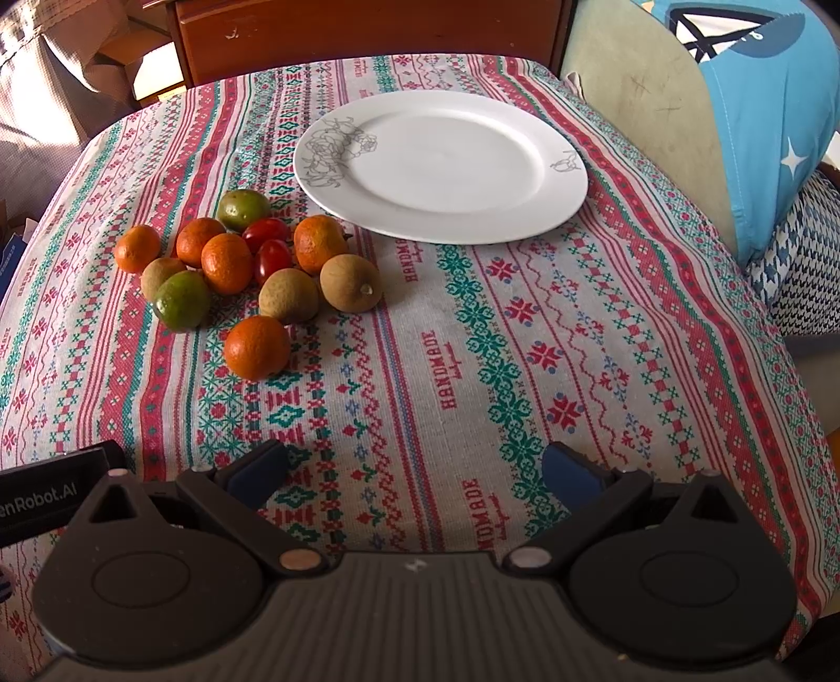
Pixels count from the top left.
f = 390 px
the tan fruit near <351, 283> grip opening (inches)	1.1
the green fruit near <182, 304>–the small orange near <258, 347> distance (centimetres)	5.5
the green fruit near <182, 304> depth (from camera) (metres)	0.165
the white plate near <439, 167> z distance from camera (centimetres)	24.6
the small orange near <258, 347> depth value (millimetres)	151
